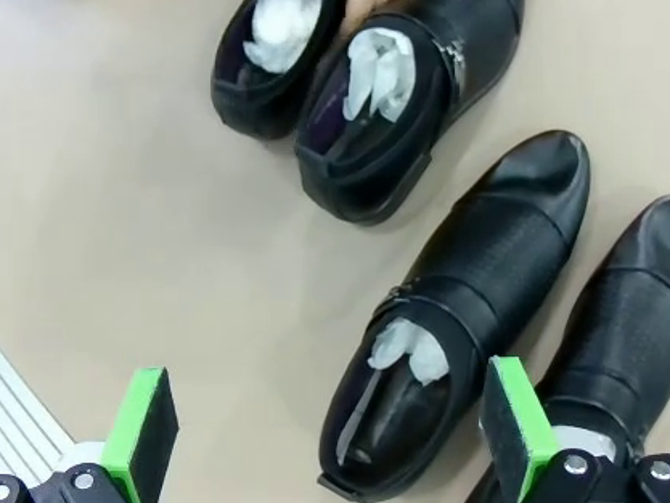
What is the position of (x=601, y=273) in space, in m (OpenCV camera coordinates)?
(0.169, 0.016, 0.346)

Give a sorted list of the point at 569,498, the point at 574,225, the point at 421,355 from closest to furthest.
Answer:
the point at 569,498, the point at 421,355, the point at 574,225

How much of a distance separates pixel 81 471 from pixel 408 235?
347 mm

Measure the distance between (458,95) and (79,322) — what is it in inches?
15.17

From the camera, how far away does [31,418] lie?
0.673 metres

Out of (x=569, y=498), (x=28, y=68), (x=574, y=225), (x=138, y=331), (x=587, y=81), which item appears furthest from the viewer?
(x=28, y=68)

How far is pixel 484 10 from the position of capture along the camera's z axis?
15.00 inches

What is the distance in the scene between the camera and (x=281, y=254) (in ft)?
1.482

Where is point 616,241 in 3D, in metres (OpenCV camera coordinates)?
(0.193, -0.004, 0.372)

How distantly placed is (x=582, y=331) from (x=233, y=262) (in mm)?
270

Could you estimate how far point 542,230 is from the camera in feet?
1.137

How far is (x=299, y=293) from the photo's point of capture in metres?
0.441

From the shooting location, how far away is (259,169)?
473mm

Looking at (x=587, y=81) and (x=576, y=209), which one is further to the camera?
(x=587, y=81)

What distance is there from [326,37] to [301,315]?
20.2 cm

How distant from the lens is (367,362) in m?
0.331

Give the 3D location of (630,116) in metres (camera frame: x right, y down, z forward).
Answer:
(0.216, -0.095, 0.382)

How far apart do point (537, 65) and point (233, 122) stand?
23.3 centimetres

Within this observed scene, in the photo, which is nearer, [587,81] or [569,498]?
[569,498]

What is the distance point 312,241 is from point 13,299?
334 millimetres

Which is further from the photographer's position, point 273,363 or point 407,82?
point 273,363

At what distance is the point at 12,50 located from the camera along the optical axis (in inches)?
24.82

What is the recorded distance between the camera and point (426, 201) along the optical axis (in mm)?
422
